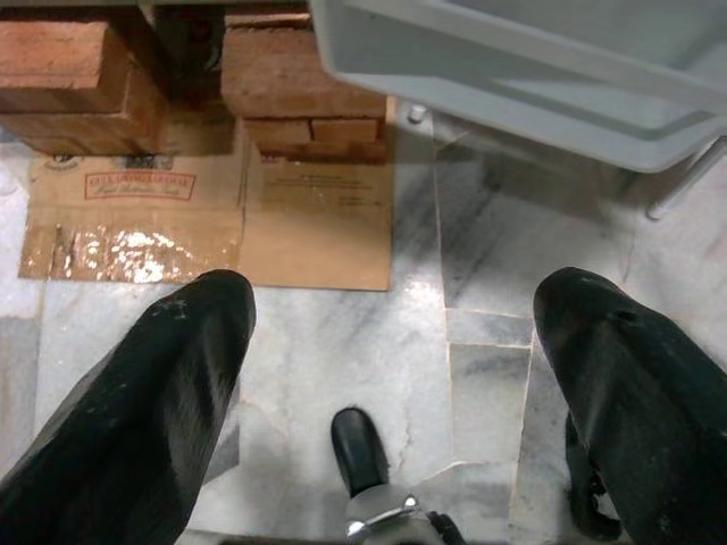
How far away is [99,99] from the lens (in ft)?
1.895

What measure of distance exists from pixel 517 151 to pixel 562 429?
0.429 metres

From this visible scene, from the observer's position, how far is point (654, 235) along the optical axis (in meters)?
0.716

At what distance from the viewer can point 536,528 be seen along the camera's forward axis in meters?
0.654

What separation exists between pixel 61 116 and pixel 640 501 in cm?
75.2

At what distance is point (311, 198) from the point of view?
72.3 centimetres

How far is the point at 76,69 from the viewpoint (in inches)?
21.99

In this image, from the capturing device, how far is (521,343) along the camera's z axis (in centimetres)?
69.0

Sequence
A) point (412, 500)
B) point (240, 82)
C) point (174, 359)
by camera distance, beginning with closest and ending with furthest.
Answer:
point (174, 359) → point (412, 500) → point (240, 82)

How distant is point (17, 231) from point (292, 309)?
0.455 metres

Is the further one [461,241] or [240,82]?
[461,241]

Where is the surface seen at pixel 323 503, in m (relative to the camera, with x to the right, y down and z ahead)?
(-0.062, 0.324, 0.657)

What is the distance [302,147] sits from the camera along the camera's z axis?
68.6 centimetres

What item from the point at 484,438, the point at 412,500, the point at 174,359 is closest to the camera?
the point at 174,359

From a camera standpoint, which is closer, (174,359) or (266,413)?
(174,359)

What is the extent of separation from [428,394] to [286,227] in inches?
13.00

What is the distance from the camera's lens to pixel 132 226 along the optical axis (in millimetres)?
719

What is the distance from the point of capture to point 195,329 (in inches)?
2.79

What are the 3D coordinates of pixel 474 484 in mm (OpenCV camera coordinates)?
(154, 299, 662)

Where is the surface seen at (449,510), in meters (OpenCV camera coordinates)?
(0.117, 0.333, 0.656)

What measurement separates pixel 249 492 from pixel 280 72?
0.567 m

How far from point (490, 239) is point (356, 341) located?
258mm

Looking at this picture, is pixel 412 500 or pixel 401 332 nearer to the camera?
pixel 412 500
